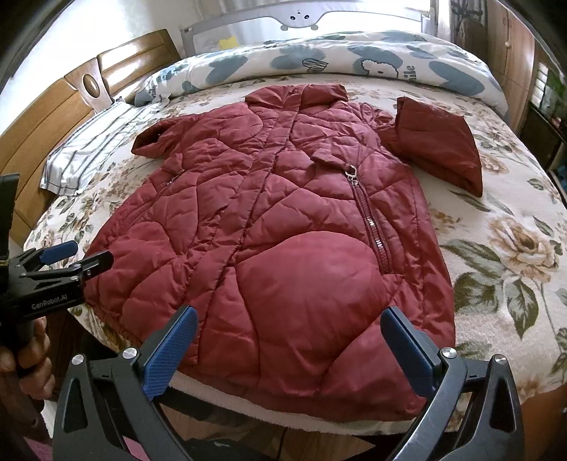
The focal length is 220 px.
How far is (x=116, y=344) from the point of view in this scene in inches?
8.38

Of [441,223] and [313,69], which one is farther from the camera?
[313,69]

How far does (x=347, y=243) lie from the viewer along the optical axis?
8.32 inches

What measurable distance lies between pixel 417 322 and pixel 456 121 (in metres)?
0.352

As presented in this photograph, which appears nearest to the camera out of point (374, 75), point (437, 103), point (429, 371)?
point (429, 371)

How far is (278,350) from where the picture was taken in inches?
5.91

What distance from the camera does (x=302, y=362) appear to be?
14.2 centimetres

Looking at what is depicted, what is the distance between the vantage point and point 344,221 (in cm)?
23.5

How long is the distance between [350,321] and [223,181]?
25.5 cm

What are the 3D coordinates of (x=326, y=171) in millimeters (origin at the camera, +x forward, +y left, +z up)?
(291, -54, 98)

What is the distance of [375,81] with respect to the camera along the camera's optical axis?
2.024 ft

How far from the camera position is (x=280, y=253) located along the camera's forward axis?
0.202 m

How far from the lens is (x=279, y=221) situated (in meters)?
0.236

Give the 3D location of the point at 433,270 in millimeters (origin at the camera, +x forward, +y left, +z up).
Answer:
(169, -136, -27)

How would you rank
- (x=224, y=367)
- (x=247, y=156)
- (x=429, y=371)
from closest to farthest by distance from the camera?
1. (x=429, y=371)
2. (x=224, y=367)
3. (x=247, y=156)

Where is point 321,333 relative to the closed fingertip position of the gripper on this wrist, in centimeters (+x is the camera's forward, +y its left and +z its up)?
(2.1, -2.4, -3.1)

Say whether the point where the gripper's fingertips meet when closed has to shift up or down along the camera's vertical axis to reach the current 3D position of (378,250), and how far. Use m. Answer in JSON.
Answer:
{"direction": "up", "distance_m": 0.028}

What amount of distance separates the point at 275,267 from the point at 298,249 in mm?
29

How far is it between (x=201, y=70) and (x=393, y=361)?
1.240 m

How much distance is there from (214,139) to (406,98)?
366 mm

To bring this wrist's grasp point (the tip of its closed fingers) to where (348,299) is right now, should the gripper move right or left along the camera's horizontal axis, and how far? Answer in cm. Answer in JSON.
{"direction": "right", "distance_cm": 4.7}

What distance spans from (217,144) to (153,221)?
0.623 ft

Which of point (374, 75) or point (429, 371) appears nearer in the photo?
point (429, 371)

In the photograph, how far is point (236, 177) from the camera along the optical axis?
0.308 meters

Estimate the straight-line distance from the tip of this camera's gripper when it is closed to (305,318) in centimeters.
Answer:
3.7

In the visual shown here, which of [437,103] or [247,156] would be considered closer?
[247,156]

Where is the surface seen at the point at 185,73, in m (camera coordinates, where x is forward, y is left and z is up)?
(0.786, 0.536, 0.883)
